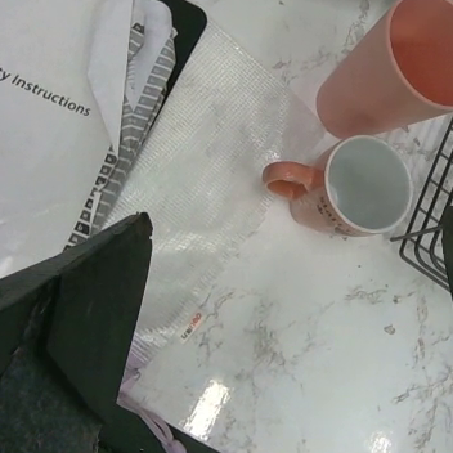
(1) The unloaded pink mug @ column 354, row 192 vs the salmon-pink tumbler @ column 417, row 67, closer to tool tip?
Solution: Closest is the unloaded pink mug.
